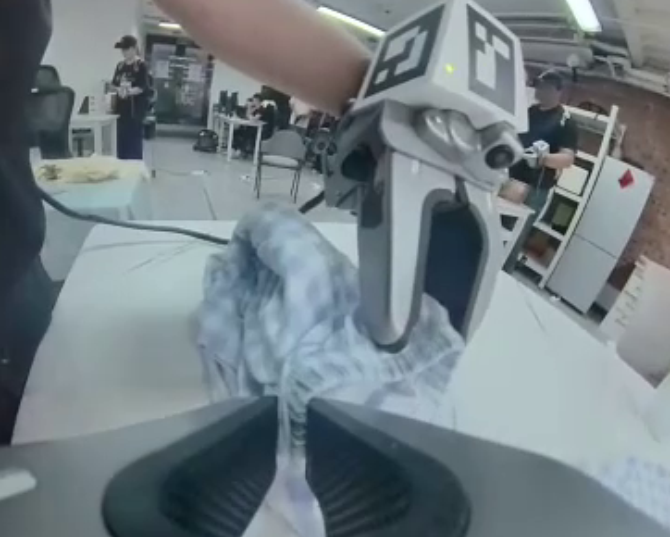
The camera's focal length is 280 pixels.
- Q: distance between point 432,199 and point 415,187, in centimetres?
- 1.3cm
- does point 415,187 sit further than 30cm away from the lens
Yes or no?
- No
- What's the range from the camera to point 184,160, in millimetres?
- 3978mm
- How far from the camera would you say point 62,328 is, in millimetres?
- 163mm
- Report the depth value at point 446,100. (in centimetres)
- 13.0cm
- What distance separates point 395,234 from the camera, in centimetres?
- 13.2cm
